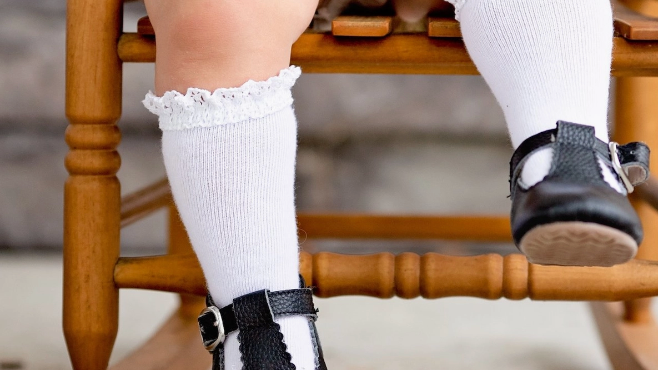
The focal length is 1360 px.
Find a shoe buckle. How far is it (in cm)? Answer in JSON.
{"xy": [619, 168], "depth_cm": 63.8}
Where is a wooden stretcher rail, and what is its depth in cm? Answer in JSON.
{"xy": [431, 275], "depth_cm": 72.5}
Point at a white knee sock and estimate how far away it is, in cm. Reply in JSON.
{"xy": [239, 195], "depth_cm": 65.5}
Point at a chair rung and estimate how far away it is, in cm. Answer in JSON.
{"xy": [426, 55], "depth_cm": 72.1}
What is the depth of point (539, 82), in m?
0.645
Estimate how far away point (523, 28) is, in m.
0.653
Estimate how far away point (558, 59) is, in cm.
64.4
